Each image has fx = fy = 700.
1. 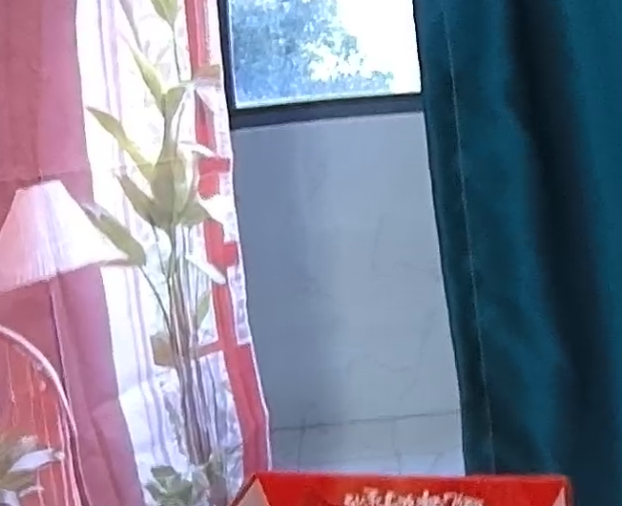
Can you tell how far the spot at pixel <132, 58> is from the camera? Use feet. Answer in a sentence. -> The distance from the camera to the spot at pixel <132, 58> comes out to 3.4 ft.
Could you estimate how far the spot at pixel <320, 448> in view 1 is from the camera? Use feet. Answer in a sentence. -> The spot at pixel <320, 448> in view 1 has a depth from the camera of 7.2 ft.
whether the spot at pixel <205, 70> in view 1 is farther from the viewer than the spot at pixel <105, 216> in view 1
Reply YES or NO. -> YES
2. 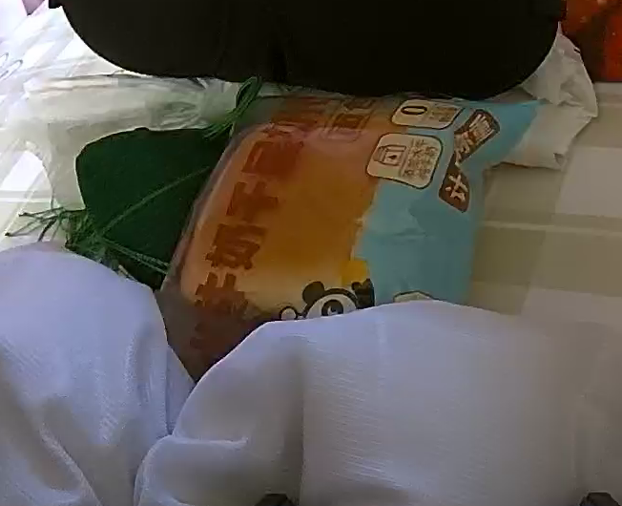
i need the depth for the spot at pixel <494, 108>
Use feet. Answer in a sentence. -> The distance between the lens and the spot at pixel <494, 108> is 0.7 ft.
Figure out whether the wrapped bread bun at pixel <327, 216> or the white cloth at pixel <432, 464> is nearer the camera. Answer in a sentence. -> In the comparison between the white cloth at pixel <432, 464> and the wrapped bread bun at pixel <327, 216>, the closer to the camera is the white cloth.
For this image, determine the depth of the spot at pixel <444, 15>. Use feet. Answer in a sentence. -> The distance from the camera to the spot at pixel <444, 15> is 0.7 ft.
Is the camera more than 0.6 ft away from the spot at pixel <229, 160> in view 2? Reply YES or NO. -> YES
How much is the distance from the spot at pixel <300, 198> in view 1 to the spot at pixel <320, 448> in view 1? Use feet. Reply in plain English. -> Straight-line distance, the spot at pixel <300, 198> in view 1 to the spot at pixel <320, 448> in view 1: 2.6 ft.
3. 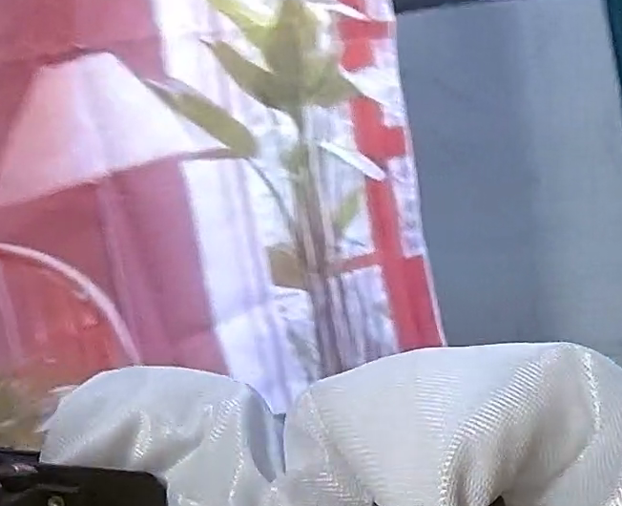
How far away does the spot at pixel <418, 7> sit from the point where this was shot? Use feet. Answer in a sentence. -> The spot at pixel <418, 7> is at a depth of 6.3 ft.
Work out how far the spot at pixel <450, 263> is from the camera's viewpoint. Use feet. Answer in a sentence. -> The spot at pixel <450, 263> has a depth from the camera of 6.8 ft.
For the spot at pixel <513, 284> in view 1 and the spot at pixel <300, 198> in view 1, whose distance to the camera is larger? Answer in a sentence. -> Between the spot at pixel <513, 284> in view 1 and the spot at pixel <300, 198> in view 1, the greater distance from the camera belongs to the spot at pixel <300, 198> in view 1.
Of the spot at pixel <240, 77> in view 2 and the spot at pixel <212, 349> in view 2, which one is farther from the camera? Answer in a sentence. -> Of the spot at pixel <212, 349> in view 2 and the spot at pixel <240, 77> in view 2, the camera is farther from the spot at pixel <240, 77> in view 2.
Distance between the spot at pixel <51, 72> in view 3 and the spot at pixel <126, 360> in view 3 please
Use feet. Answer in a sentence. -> The segment joining the spot at pixel <51, 72> in view 3 and the spot at pixel <126, 360> in view 3 has a length of 1.0 ft.
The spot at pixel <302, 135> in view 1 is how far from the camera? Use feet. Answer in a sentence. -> The camera depth at the spot at pixel <302, 135> in view 1 is 7.3 ft.
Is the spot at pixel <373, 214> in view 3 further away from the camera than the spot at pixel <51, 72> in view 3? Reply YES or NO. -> YES
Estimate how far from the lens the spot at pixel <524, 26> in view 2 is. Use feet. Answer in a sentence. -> The camera is separated from the spot at pixel <524, 26> in view 2 by 0.7 ft.
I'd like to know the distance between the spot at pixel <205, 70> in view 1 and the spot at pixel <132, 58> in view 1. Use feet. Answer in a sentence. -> The spot at pixel <205, 70> in view 1 and the spot at pixel <132, 58> in view 1 sit about 0.7 ft from each other.
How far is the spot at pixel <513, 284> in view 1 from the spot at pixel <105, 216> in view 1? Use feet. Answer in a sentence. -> The vector from the spot at pixel <513, 284> in view 1 to the spot at pixel <105, 216> in view 1 has a length of 2.0 ft.
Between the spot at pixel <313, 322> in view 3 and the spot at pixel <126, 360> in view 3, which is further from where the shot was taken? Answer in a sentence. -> Given the spot at pixel <126, 360> in view 3 and the spot at pixel <313, 322> in view 3, the farther one from the lens is the spot at pixel <313, 322> in view 3.
